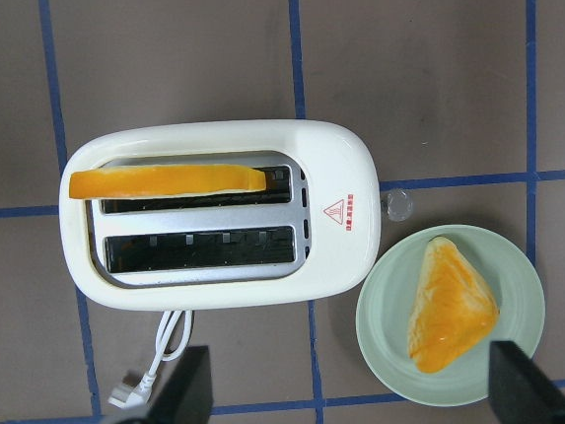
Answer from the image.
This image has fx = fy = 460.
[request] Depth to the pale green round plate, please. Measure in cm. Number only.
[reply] 49.1
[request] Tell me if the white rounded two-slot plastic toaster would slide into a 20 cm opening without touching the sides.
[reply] yes
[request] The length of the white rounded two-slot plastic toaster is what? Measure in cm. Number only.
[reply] 21.7
